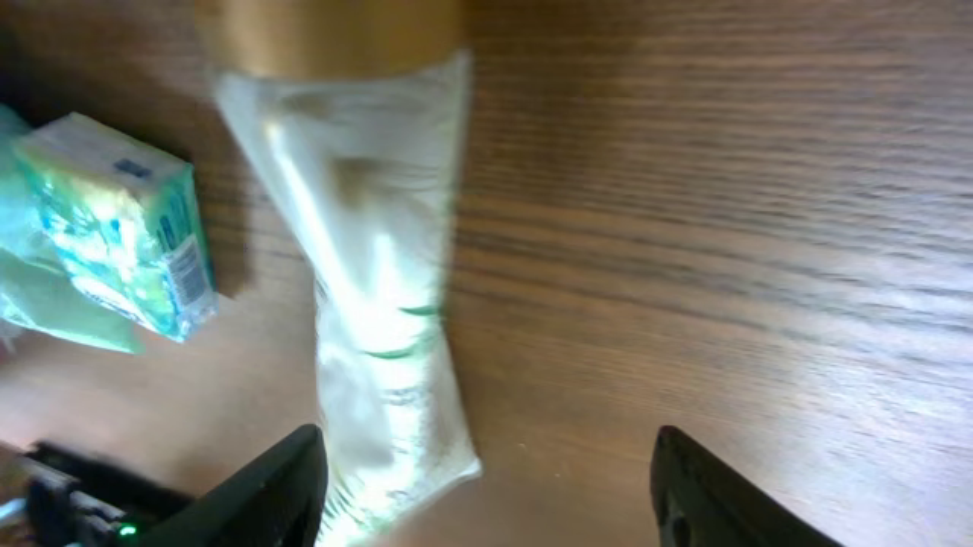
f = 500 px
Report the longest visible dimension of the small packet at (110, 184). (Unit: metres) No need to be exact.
0.09 metres.

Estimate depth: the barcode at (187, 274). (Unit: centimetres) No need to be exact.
The depth is 19 centimetres.

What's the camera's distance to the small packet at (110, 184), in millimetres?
About 155 millimetres.

